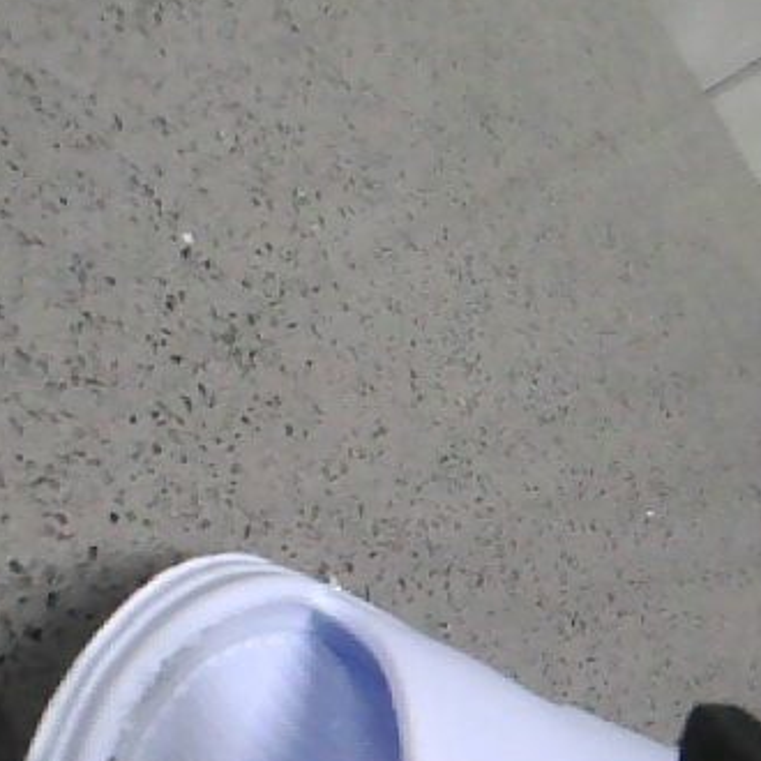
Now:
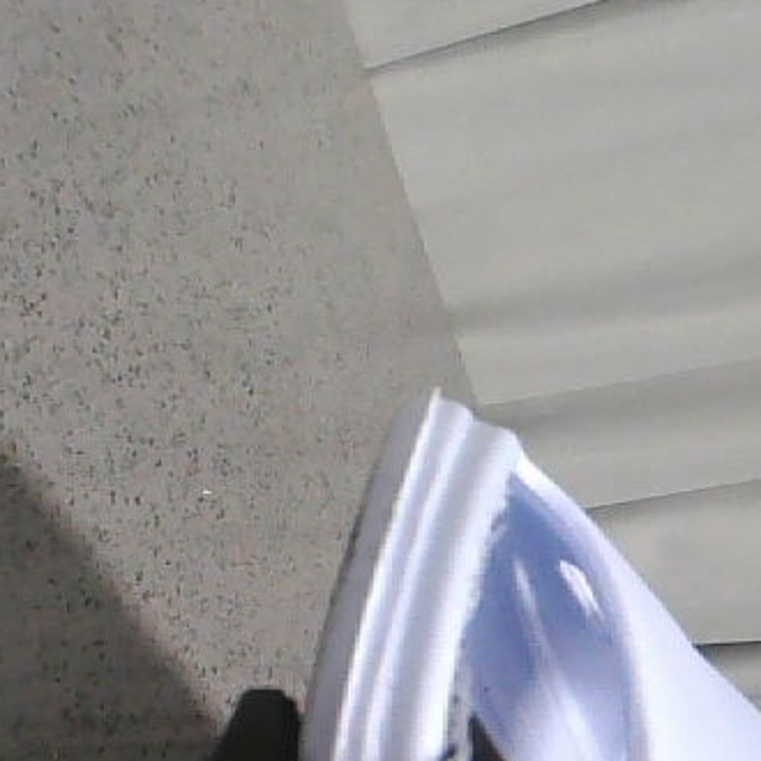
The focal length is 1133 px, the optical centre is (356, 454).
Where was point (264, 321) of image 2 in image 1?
[663, 346]
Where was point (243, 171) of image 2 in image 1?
[614, 212]
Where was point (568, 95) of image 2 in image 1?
out of view
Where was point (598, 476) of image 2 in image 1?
out of view
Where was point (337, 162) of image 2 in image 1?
[696, 184]
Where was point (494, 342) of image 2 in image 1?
out of view
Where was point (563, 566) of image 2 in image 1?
moved
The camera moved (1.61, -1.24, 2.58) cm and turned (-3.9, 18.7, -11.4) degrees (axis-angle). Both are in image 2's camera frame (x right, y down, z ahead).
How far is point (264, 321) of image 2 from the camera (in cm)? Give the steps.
Same point in image 1: (663, 346)
Lens distortion: small
Corrected for the turn = (663, 346) rotated by (3.9, -18.7, 11.4) degrees = (311, 298)
Disparity in x = 311 - 264 = 47 px
Pixels from centre = 311 - 356 = -45 px
Depth = (focal length * move right - pixels from centre * move ahead) / disparity = (1133 * 1.61 - (-45) * 2.58) / 47 = (1824.13 - (-116.1)) / 47 = 1940.23 / 47 = 41.3 cm
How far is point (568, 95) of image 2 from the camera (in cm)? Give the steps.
Same point in image 1: out of view, so can't triangulate
Depth by eye: about 58.4 cm
